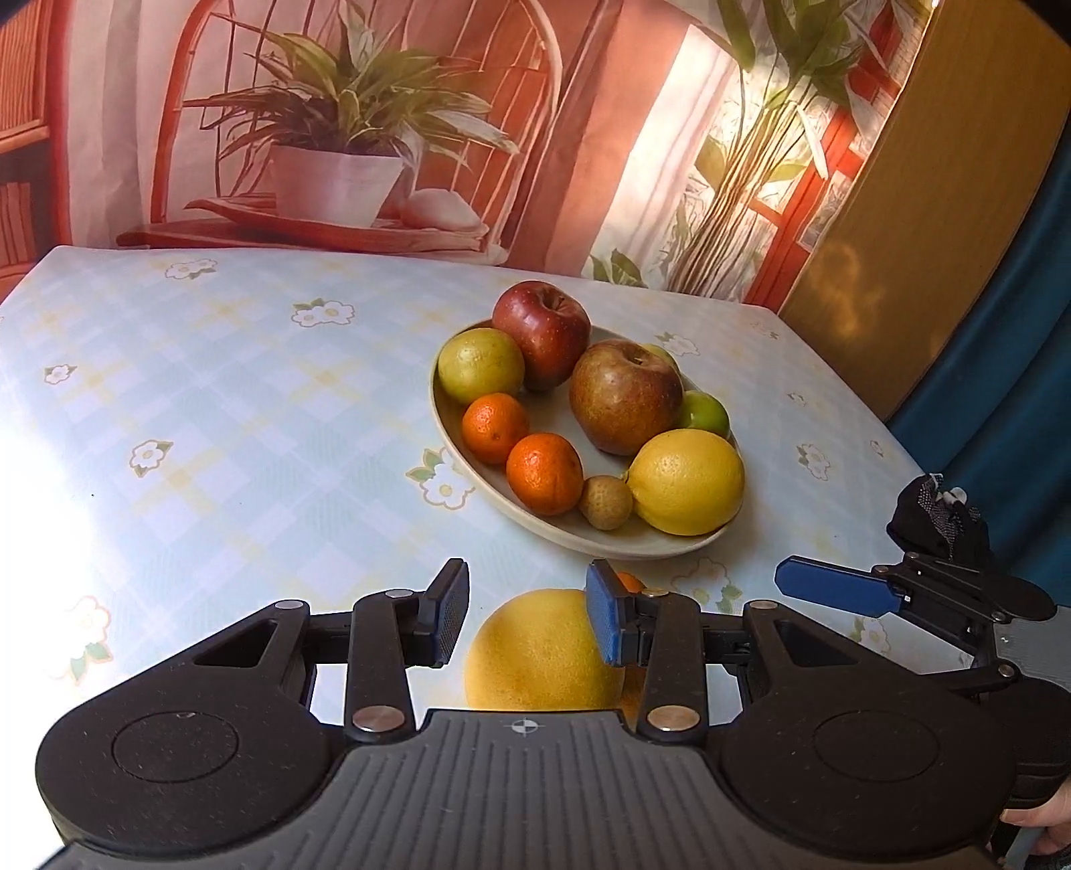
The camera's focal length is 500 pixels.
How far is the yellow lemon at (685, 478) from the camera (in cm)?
25.5
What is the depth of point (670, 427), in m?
0.269
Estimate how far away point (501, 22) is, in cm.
34.8
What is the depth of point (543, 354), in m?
0.283
